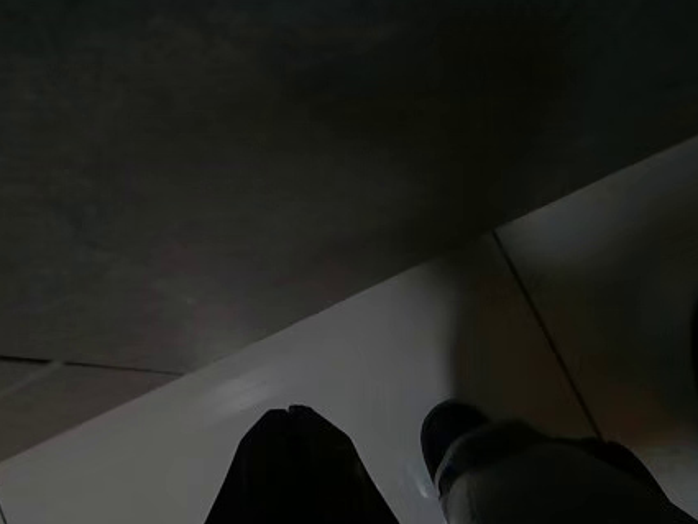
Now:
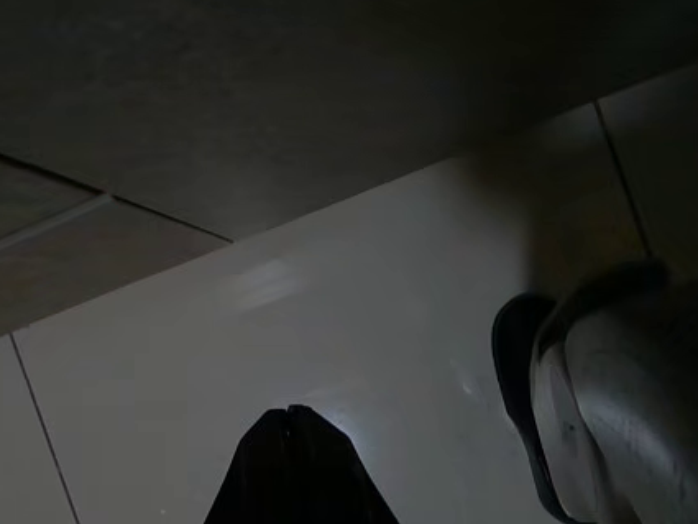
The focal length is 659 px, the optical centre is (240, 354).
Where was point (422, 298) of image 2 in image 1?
[362, 411]
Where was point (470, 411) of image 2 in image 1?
[418, 513]
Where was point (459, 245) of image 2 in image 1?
[389, 361]
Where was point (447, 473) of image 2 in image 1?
out of view
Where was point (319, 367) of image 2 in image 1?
hidden
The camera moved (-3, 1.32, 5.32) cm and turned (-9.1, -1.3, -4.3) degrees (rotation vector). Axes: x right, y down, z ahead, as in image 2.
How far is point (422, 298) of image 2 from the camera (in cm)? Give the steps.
Same point in image 1: (362, 411)
Lens distortion: small
Corrected for the turn = (362, 411) rotated by (9.1, 1.3, 4.3) degrees = (377, 316)
Parallax in x = 377 - 422 = -45 px
Pixels from centre = 377 - 240 = 137 px
Depth = (focal length * move right - pixels from centre * move ahead) / parallax = (659 * (-3) - 137 * 5.32) / (-45) = (-1977 - 728.84) / (-45) = -2705.84 / (-45) = 60.1 cm
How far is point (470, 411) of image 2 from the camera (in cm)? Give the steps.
Same point in image 1: (418, 513)
Lens distortion: small
Corrected for the turn = (418, 513) rotated by (9.1, 1.3, 4.3) degrees = (421, 419)
Parallax in x = 421 - 470 = -49 px
Pixels from centre = 421 - 240 = 181 px
Depth = (focal length * move right - pixels from centre * move ahead) / parallax = (659 * (-3) - 181 * 5.32) / (-49) = (-1977 - 962.92) / (-49) = -2939.92 / (-49) = 60.0 cm
